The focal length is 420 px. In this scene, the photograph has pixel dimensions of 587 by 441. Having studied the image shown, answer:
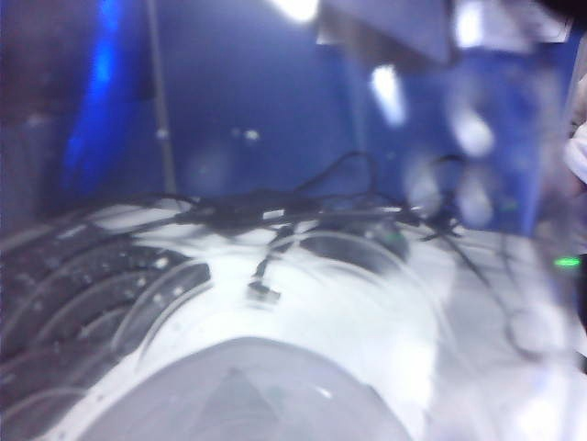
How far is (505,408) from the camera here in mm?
290

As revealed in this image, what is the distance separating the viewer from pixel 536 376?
31.8 centimetres

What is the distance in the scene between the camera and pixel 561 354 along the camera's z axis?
34.1cm

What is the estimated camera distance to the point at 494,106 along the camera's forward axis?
53.5cm

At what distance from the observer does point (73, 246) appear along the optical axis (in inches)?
12.64

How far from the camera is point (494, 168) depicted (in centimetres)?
55.0

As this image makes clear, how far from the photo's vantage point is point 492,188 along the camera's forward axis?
1.814ft

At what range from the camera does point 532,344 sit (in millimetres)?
348

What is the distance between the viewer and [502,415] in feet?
0.933
